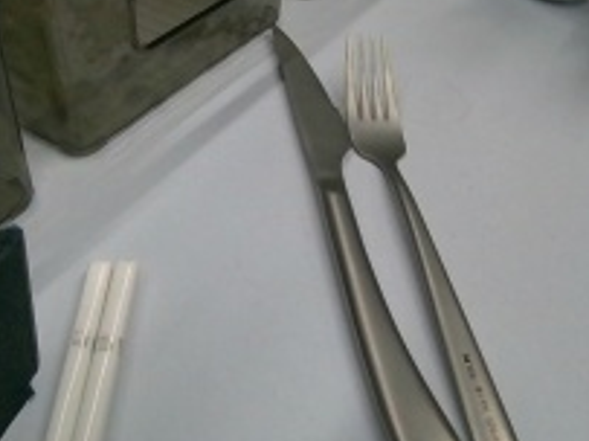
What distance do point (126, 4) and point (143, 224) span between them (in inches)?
3.15

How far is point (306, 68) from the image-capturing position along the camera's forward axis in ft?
0.993

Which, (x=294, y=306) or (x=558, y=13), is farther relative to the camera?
(x=558, y=13)

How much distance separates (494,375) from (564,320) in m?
0.037

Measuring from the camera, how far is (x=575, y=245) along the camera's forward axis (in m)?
0.240

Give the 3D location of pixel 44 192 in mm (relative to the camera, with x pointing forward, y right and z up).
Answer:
(233, -93, 10)

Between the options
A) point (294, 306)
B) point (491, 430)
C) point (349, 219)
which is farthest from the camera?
point (349, 219)

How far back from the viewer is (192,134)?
26.5cm

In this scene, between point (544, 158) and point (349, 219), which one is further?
point (544, 158)

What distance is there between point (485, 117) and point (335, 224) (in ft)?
0.365

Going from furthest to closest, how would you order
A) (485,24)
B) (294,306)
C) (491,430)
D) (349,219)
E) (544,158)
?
(485,24), (544,158), (349,219), (294,306), (491,430)

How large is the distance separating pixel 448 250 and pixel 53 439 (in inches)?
5.70

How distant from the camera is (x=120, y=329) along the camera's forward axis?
0.193 metres

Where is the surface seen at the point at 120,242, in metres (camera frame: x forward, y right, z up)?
(0.221, -0.061, -0.008)

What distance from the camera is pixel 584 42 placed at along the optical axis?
35.6 cm

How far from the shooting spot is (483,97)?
1.009 feet

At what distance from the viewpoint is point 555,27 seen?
1.195 feet

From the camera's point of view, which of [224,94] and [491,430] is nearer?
[491,430]

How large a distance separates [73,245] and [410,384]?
121mm

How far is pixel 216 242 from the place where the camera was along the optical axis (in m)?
0.225

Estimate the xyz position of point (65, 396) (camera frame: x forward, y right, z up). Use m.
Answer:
(0.176, -0.064, -0.049)

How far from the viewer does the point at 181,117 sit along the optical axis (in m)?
0.273

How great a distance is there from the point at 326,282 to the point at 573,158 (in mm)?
138
